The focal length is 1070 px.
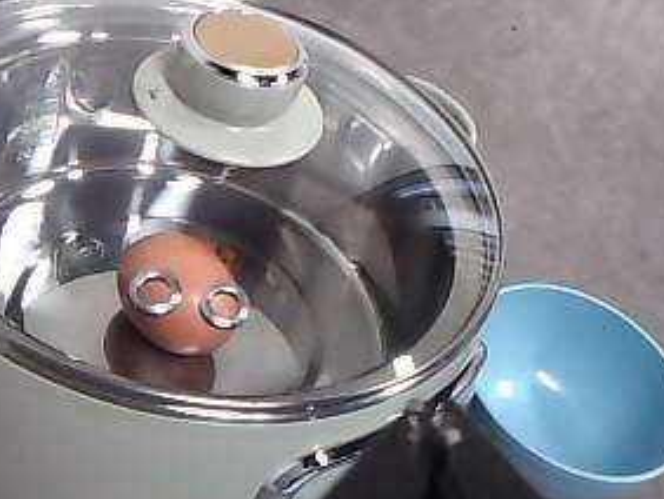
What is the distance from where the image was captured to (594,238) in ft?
2.22

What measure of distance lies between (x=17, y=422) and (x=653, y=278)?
0.44 metres

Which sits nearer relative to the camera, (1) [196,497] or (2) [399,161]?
(1) [196,497]

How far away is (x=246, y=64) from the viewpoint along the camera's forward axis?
14.60 inches

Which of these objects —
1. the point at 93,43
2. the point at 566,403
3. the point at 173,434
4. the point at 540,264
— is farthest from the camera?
the point at 540,264

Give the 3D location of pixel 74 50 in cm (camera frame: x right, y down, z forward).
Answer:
(-10.6, -8.3, 45.5)

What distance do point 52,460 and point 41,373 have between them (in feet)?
0.12

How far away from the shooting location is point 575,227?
2.231ft

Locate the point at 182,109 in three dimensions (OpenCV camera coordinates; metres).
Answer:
(-0.053, -0.050, 0.383)

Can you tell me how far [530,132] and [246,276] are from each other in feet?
1.00

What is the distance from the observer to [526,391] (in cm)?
54.6

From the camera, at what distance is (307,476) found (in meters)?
0.35

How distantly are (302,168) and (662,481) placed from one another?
24.7 cm

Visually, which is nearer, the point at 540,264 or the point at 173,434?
the point at 173,434

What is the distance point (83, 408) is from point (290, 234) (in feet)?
0.65

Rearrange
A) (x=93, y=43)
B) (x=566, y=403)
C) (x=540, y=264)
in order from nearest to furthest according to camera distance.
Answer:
(x=93, y=43), (x=566, y=403), (x=540, y=264)

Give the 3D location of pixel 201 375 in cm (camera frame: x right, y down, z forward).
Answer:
(-5.3, 5.2, 45.0)

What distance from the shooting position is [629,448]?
509 millimetres

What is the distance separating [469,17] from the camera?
83.7 cm

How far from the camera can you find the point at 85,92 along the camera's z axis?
46.4 cm

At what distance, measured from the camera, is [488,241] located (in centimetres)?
43.7

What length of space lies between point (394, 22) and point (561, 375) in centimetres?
35.3
